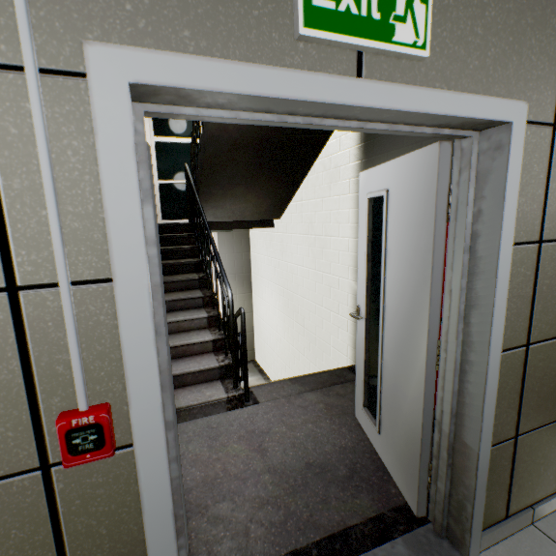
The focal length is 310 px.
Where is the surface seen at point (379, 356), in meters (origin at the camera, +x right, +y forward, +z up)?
(0.71, 2.20, -0.55)

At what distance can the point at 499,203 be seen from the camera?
1.32 meters

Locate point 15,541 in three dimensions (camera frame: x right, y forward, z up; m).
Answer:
(-0.72, 0.83, -0.73)

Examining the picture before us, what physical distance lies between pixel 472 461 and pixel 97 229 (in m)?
1.91

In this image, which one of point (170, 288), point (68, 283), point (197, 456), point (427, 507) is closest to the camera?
point (68, 283)

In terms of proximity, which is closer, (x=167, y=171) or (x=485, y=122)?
(x=485, y=122)

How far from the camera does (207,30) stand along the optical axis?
81 cm

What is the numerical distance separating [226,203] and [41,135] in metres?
4.08

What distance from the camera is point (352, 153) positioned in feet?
11.4

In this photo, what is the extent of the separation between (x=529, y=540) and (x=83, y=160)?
270 cm

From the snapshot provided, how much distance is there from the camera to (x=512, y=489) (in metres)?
1.73

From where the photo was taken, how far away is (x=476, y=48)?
115cm

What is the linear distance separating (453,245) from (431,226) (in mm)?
139

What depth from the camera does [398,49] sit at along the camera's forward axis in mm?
996

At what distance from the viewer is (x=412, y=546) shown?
1.70 meters

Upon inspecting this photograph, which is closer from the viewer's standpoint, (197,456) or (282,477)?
(282,477)

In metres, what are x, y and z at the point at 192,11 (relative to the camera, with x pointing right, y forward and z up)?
(-0.22, 0.79, 0.69)

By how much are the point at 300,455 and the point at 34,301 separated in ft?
7.15

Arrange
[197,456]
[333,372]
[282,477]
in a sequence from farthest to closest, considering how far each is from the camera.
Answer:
1. [333,372]
2. [197,456]
3. [282,477]

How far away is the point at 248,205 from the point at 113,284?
4.25m

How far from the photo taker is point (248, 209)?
4.98m

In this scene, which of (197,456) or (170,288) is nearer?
(197,456)

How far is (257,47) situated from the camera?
86cm
